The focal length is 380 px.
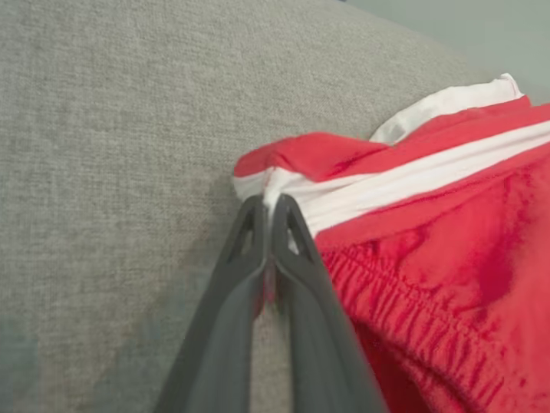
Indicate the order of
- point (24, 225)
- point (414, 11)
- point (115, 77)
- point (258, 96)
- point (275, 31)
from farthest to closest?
point (414, 11)
point (275, 31)
point (258, 96)
point (115, 77)
point (24, 225)

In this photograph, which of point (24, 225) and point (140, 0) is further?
point (140, 0)

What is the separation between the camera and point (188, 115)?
129 millimetres

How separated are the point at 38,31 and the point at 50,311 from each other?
88 millimetres

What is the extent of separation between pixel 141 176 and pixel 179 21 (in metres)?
0.074

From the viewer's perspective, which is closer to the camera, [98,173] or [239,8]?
[98,173]

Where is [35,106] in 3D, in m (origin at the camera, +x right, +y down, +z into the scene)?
(-0.070, -0.029, 0.103)

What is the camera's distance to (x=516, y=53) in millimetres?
792

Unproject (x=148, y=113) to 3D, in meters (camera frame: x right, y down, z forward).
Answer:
(-0.042, -0.031, 0.121)

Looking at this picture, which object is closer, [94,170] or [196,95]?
[94,170]

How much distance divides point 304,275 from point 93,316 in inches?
2.19

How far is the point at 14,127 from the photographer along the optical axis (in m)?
0.098

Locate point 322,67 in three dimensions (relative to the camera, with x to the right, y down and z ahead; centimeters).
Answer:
(2.4, -6.9, 18.1)

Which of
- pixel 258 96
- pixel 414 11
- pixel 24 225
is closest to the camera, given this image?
pixel 24 225

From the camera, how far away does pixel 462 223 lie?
0.541 ft

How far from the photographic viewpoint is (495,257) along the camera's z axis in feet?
0.536

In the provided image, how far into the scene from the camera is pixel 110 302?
0.096 m

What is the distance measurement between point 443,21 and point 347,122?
2.095 ft

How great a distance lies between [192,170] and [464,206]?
12.2 cm

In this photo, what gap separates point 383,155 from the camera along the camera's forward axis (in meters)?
0.144

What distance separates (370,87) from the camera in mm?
196

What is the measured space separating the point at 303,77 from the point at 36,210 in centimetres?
12.3

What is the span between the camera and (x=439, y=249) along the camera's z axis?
150mm
